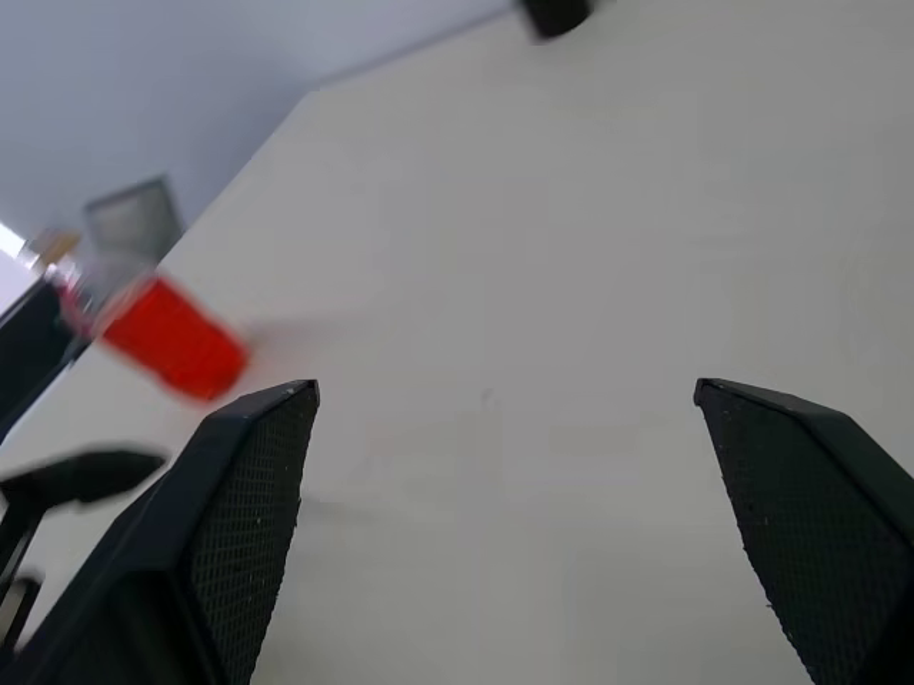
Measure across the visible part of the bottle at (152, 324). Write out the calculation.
Actual span ~ 6.0 cm
Edges: (132, 360), (175, 286)
Apparent span = sqrt((175 - 132)**2 + (360 - 286)**2) = 86 px
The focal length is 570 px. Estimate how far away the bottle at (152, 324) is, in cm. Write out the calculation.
Distance from the camera = focal length * actual span / apparent span = 570 * 6.0 / 86 = 39.8 cm
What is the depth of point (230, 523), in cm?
6.5
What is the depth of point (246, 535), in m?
0.069
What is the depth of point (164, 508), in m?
0.060
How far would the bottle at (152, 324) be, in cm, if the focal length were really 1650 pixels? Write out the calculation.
Distance from the camera = focal length * actual span / apparent span = 1650 * 6.0 / 86 = 115.1 cm
